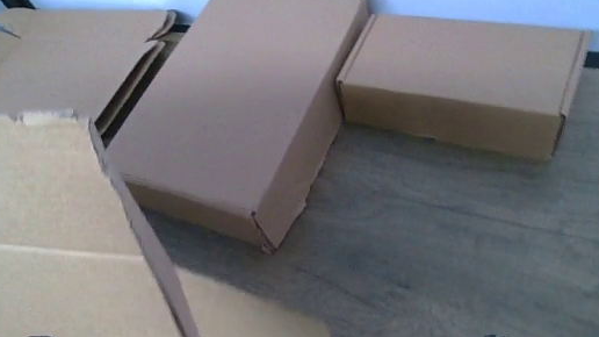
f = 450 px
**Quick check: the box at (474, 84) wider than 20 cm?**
nope

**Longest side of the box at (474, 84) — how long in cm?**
18.2

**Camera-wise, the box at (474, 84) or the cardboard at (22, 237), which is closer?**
cardboard

